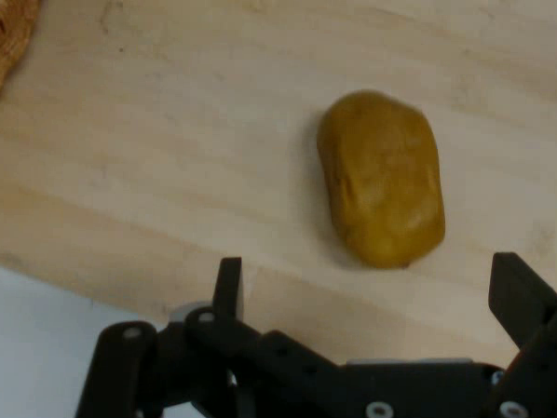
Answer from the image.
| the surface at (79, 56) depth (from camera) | 0.31 m |
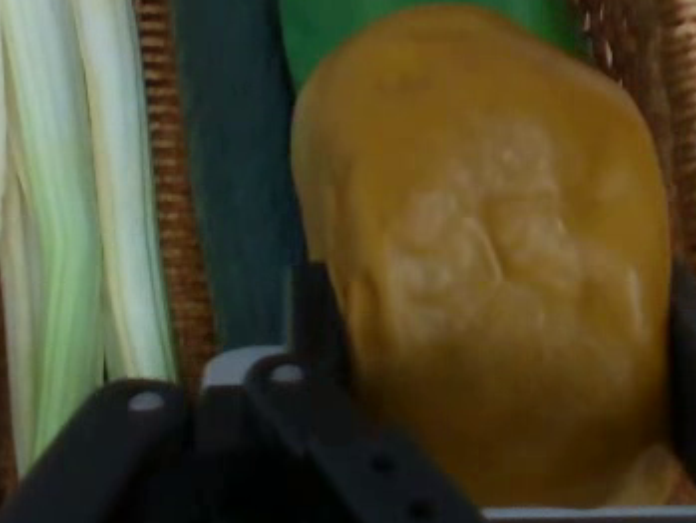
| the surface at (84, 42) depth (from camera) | 0.29 m |
